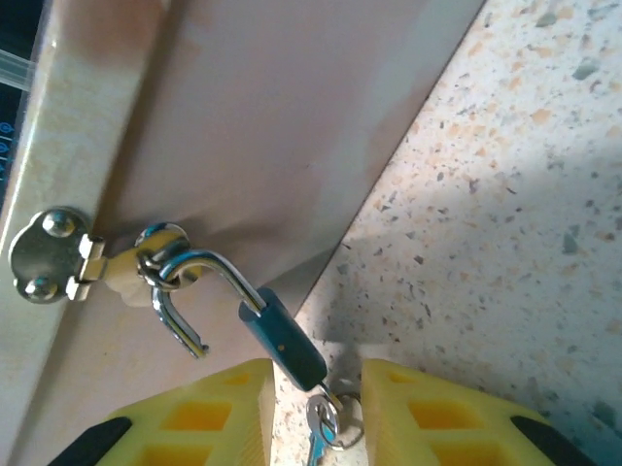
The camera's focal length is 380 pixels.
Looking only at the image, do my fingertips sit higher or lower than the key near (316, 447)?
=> In the image, the fingertips appear higher than the key near (316, 447).
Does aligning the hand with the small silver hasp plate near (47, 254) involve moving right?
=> No
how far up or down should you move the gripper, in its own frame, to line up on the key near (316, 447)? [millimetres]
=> It's 35 millimetres down.
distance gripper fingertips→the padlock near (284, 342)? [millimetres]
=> 13 millimetres.
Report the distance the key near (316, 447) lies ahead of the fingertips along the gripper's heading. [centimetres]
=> Looks like 0.6 centimetres.
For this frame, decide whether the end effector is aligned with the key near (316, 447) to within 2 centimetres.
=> No
